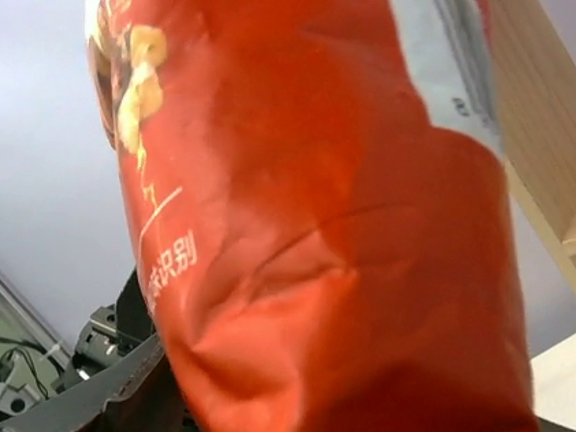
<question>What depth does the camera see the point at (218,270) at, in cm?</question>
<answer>It's 7.3 cm away.</answer>
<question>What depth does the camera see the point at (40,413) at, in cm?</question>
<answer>It's 8.2 cm away.</answer>
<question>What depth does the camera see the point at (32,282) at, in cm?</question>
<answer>It's 74.5 cm away.</answer>
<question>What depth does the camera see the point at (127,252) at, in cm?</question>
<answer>It's 73.2 cm away.</answer>
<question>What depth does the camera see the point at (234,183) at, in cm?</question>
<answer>It's 7.4 cm away.</answer>
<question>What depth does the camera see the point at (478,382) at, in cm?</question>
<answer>It's 6.6 cm away.</answer>
